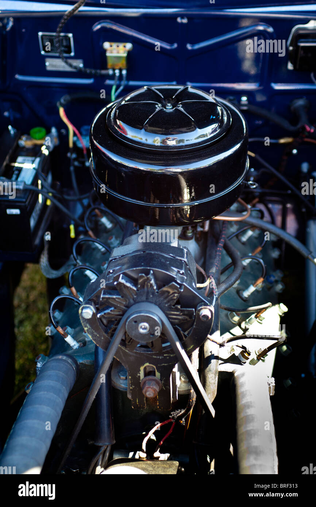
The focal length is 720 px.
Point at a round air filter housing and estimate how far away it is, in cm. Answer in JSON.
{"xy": [169, 156], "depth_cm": 84.6}
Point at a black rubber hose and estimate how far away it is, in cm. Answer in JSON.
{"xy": [103, 404], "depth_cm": 89.4}
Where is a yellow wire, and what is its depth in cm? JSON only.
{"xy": [69, 127], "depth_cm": 128.0}
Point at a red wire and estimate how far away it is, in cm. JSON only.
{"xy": [76, 133], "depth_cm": 127.9}
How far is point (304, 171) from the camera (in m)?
1.308
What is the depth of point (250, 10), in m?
1.165
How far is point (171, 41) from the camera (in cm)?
119.6
